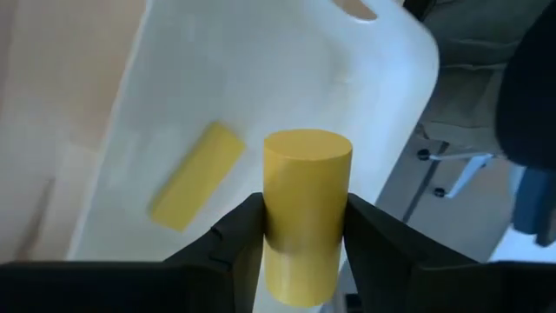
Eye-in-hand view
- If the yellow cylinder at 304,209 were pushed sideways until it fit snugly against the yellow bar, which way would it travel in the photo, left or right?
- left
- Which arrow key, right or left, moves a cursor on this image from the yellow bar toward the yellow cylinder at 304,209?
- right
